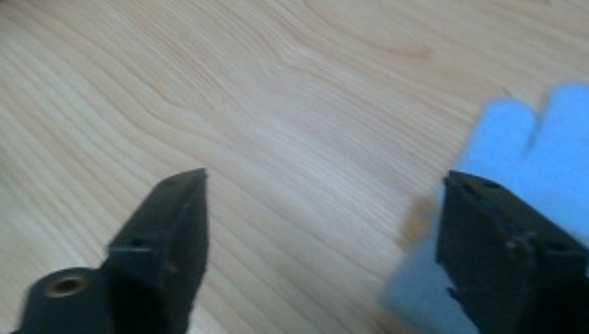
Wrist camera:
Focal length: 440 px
How far does the wooden table @ (308, 63) lie from the point of view of this shot?
A) 21.0 cm
B) 14.2 cm
C) 31.2 cm
D) 46.4 cm
-> A) 21.0 cm
please estimate depth for the spot at pixel (326, 324)
A) 14.9 cm
B) 31.4 cm
-> A) 14.9 cm
Find the real distance, not the image one, between the wooden table @ (308, 63) and the spot at pixel (150, 175).
A) 8.9 cm
B) 15.9 cm
C) 51.0 cm
D) 28.5 cm
-> A) 8.9 cm
How far would I have to move to get from the spot at pixel (581, 114) to the spot at pixel (579, 223) in a straight line?
A) 23.6 cm
B) 5.0 cm
C) 51.1 cm
D) 10.9 cm
-> B) 5.0 cm
Depth-wise, the spot at pixel (150, 175) or the spot at pixel (482, 316): which comes first?
A) the spot at pixel (150, 175)
B) the spot at pixel (482, 316)
-> B) the spot at pixel (482, 316)
